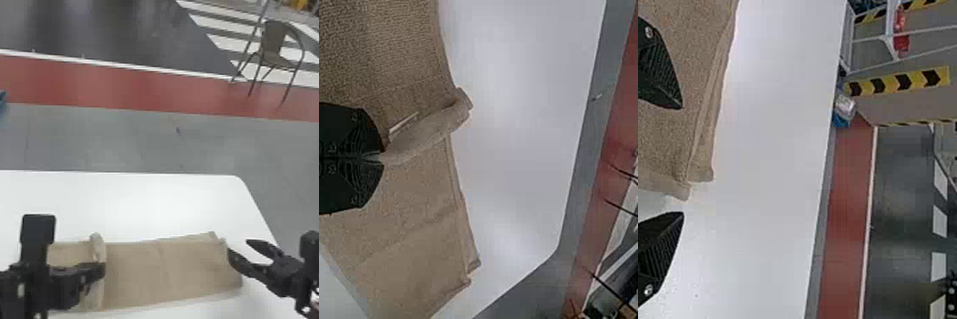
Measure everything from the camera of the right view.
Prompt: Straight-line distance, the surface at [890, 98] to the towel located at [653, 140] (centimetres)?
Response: 243.4 centimetres

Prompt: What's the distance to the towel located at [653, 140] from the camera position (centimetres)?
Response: 24.3 centimetres

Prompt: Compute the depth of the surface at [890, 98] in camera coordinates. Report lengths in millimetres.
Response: 2463 millimetres

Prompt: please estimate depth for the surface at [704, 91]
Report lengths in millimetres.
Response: 279 millimetres

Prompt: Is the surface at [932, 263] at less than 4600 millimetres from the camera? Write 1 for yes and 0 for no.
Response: 0

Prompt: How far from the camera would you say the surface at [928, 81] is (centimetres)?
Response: 215.4 centimetres

